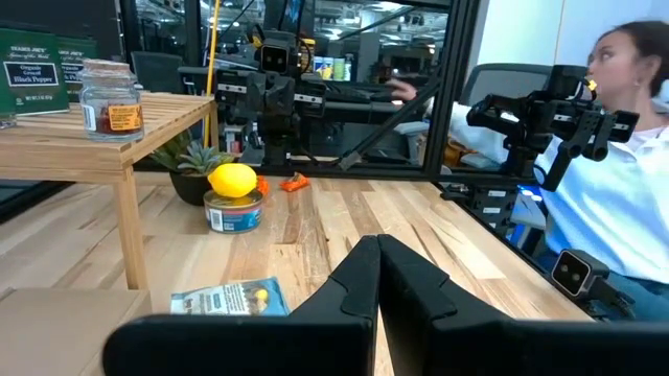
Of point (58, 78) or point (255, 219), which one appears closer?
point (58, 78)

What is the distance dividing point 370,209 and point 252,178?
0.222m

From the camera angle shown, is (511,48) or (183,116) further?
(511,48)

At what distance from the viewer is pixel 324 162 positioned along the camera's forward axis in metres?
0.784

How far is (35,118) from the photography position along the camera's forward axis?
1.068 ft

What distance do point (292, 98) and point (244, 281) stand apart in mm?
316

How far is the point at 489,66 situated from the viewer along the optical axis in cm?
144.3

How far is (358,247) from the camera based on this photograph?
0.093 m

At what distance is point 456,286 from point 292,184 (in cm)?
61.9

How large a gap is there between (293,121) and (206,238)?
9.98 inches

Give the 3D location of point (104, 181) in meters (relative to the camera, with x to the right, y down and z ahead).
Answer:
(-0.186, -0.009, 0.268)

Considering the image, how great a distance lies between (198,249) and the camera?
0.446 m

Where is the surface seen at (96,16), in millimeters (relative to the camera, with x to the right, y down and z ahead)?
(-1820, -1331, 2534)

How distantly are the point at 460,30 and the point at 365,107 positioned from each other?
1.495 ft

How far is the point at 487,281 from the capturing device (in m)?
0.430

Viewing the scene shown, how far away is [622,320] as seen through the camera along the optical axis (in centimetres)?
36.2

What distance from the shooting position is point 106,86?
0.256 m

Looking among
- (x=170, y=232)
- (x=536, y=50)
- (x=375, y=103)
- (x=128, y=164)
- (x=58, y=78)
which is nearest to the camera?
(x=128, y=164)

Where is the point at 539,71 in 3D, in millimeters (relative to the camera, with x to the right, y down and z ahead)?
(735, -437, 1218)

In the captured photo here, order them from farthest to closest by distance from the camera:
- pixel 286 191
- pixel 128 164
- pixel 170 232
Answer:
pixel 286 191, pixel 170 232, pixel 128 164

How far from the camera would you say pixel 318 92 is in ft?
1.943

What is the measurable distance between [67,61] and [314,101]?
1.100 ft

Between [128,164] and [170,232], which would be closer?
[128,164]
